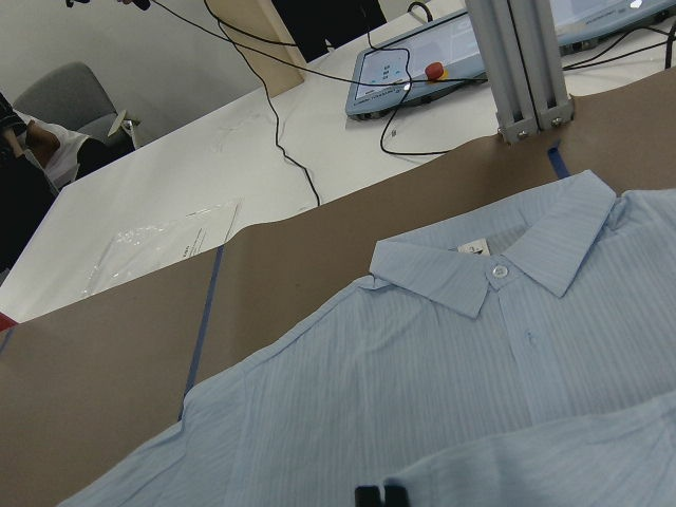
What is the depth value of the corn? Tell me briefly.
No corn in view, so I can't say.
